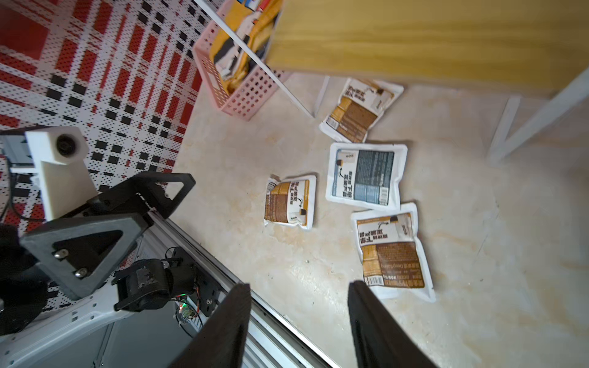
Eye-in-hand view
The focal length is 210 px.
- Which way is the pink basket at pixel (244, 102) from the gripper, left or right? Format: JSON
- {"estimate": "left"}
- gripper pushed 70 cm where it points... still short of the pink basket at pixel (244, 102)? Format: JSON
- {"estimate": false}
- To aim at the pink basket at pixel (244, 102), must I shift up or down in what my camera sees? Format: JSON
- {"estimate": "up"}
